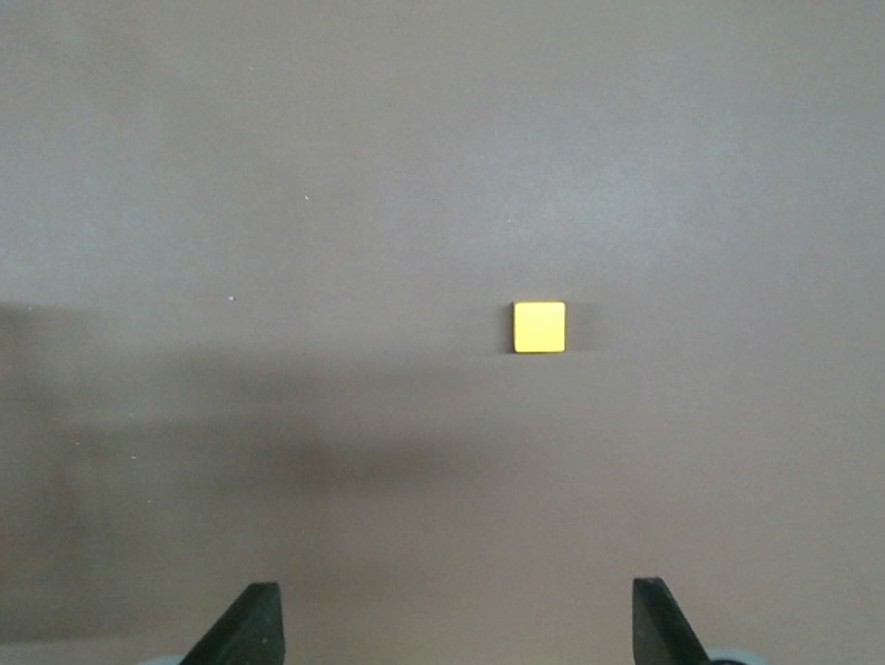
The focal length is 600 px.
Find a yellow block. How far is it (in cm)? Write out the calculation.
Position in the image: (540, 320)
Opposite edges: (514, 327), (565, 327)
Size in pixels = 565 - 514 = 51 px
Physical size ~ 5.4 cm
Distance from the camera = focal length * physical size / size in pixels = 600 * 5.4 / 51 = 63.5 cm
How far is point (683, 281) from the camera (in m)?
0.650
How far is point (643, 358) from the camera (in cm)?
66.4
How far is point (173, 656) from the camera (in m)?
0.725
